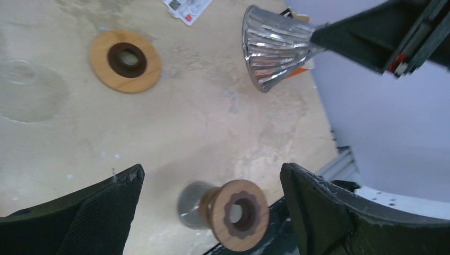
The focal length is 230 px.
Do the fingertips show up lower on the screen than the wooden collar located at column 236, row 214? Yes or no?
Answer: No.
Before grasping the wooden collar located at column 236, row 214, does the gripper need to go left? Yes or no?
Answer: No.
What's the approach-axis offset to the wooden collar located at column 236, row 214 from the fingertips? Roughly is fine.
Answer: 2 inches.
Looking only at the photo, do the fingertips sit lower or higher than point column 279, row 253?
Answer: Higher.
